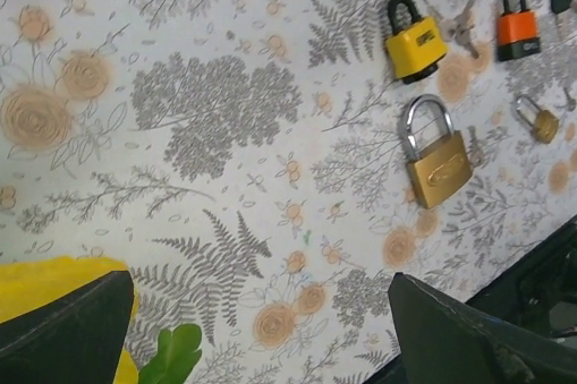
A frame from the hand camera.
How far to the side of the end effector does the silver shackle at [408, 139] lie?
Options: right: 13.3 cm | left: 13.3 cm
right: 13.3 cm
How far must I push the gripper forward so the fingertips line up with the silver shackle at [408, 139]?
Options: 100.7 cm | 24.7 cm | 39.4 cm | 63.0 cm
24.7 cm
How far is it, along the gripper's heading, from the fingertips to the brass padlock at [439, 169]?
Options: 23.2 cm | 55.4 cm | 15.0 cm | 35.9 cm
23.2 cm
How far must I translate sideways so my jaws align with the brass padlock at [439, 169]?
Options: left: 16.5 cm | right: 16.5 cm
right: 16.5 cm
